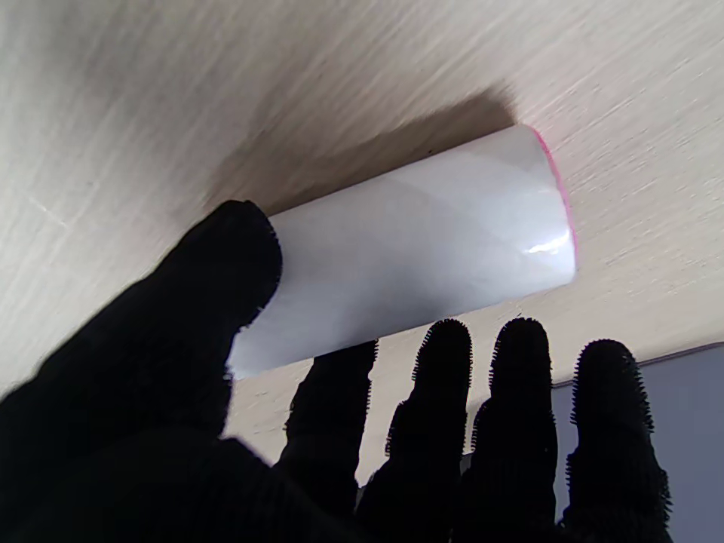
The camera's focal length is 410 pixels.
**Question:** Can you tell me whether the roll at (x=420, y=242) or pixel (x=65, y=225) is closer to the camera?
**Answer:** The roll at (x=420, y=242)

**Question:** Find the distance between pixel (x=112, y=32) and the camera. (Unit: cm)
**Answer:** About 8.6 cm

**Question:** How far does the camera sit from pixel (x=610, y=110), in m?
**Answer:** About 0.112 m

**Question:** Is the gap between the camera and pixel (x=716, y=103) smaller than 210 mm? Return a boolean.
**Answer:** True

